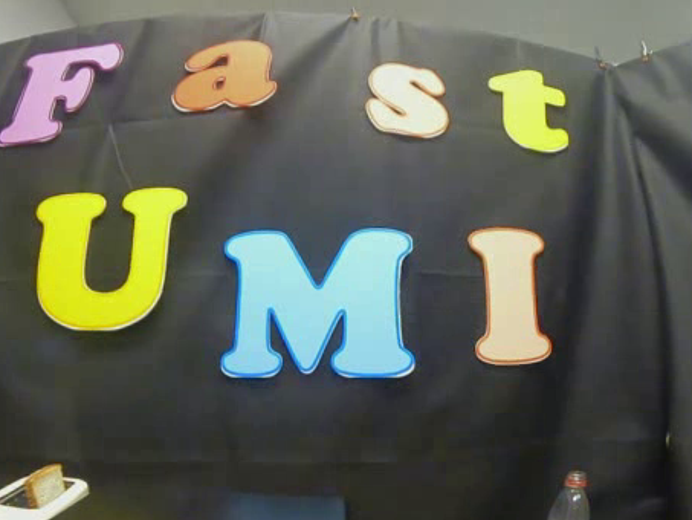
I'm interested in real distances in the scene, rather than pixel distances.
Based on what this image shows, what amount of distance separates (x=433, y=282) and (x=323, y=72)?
0.602m

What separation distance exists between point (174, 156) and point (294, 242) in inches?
13.09

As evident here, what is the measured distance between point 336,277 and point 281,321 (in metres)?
0.138

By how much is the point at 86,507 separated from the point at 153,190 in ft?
2.259

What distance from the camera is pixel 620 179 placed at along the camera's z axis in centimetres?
102.9

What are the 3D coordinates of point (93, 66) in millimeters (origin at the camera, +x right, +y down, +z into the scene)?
(-612, -585, 1039)

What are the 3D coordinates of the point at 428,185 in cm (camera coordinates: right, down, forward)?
(16.4, -17.9, 101.3)

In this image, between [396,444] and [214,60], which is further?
[214,60]

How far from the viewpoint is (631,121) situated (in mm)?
1075

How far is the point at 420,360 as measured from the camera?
89.9 cm

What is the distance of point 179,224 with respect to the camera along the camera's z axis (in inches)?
36.75

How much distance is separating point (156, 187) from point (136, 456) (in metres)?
0.590

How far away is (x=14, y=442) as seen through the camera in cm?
76.0

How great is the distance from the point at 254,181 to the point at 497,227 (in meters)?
0.496

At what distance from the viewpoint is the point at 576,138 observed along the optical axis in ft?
3.608

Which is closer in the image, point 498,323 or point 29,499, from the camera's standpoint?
point 29,499

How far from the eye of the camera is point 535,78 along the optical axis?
1148mm

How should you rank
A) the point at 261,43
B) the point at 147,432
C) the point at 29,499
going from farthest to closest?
the point at 261,43 → the point at 147,432 → the point at 29,499

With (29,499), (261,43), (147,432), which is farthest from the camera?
(261,43)

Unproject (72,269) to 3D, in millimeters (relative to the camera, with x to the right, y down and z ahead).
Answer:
(-532, -7, 882)

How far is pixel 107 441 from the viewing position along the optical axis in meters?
0.790

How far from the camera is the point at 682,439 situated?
2.450 ft

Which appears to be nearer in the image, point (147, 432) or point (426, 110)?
point (147, 432)
